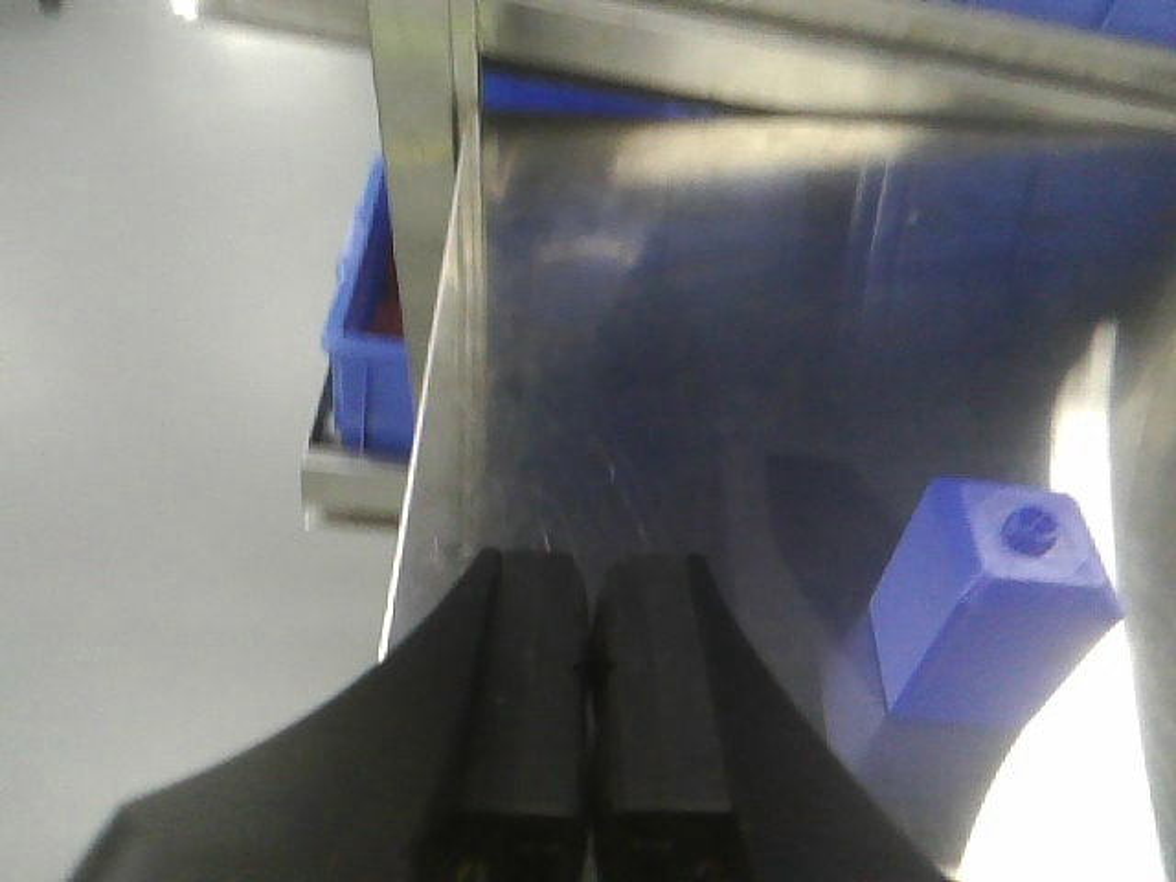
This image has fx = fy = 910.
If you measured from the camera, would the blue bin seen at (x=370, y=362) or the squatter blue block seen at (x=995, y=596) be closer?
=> squatter blue block
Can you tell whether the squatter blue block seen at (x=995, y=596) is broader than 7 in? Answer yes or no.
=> no
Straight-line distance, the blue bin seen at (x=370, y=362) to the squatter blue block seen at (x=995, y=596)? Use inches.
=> 25.9
